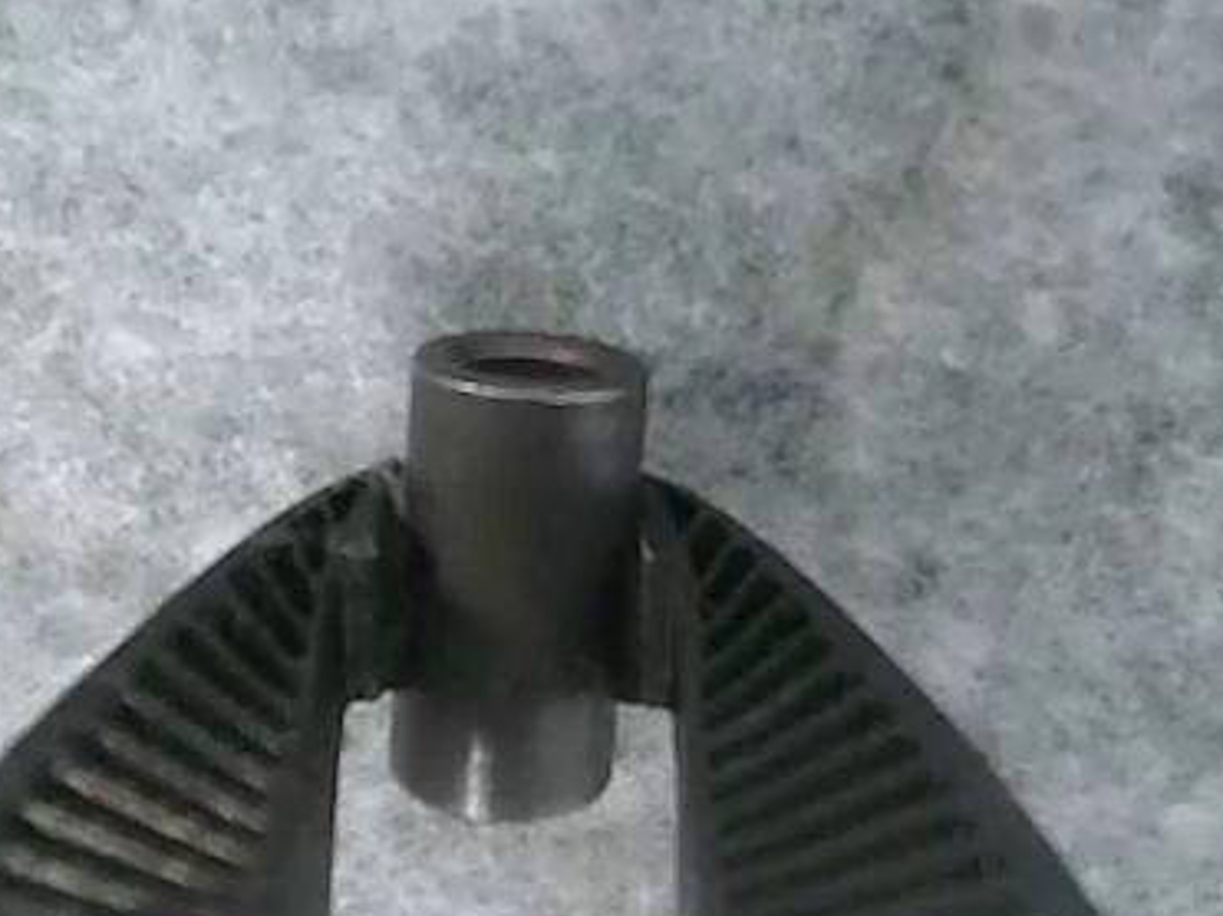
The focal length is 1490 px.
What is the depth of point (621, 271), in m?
0.129
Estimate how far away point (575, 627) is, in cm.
11.4
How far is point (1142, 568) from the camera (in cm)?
13.2
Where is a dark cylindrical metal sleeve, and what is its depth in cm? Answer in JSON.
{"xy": [522, 416], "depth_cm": 11.1}
